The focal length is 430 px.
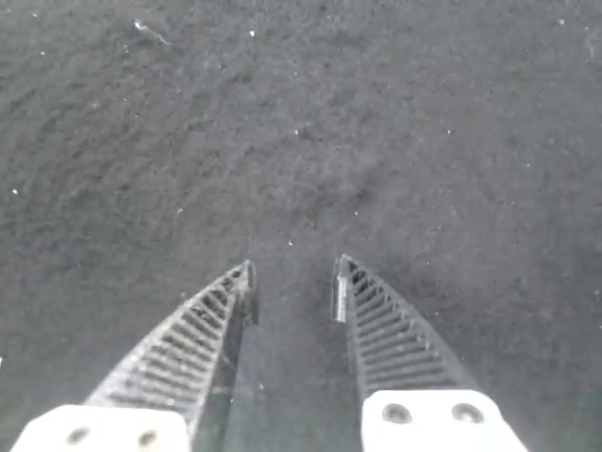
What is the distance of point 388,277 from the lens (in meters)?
0.15

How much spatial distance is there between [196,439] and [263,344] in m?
0.07

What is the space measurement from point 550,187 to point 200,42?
143 mm

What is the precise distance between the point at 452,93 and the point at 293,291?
0.10 metres

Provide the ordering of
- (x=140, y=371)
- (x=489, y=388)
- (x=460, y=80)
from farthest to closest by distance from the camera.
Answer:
1. (x=460, y=80)
2. (x=489, y=388)
3. (x=140, y=371)

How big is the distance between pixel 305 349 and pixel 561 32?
159mm

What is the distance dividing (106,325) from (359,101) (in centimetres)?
12.2

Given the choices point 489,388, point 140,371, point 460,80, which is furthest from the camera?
point 460,80

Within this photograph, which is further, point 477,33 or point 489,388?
point 477,33

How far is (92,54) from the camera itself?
16.5cm

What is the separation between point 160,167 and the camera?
6.20 inches

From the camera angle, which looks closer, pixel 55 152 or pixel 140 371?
pixel 140 371

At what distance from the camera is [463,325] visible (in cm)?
14.9

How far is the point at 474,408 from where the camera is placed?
7.7 centimetres

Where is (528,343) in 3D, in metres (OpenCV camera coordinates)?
(0.080, 0.043, 0.148)

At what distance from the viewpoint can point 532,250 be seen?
0.505 feet

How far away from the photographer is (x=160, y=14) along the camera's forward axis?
0.552ft

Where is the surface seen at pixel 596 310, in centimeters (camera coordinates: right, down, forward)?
(10.6, 3.2, 15.0)

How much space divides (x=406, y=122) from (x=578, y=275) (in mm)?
82

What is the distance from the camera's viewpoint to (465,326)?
5.86 inches

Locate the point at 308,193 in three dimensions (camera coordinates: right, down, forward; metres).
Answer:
(0.004, -0.009, 0.156)

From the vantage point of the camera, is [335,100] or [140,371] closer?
[140,371]

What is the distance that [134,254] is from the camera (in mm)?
152
